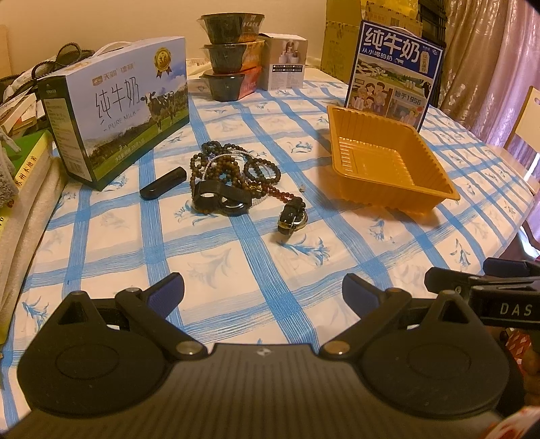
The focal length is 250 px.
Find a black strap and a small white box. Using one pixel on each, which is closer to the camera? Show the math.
Black strap: at (292, 216), depth ≈ 29.0 cm
Small white box: at (287, 64), depth ≈ 67.3 cm
Compare the depths: 29.0 < 67.3
Closer: black strap
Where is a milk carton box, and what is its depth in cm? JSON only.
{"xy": [122, 111], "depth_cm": 32.9}
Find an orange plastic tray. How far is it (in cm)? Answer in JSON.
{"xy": [388, 162], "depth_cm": 45.7}
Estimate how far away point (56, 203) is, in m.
0.312
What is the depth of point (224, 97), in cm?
62.4
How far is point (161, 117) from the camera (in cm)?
42.6
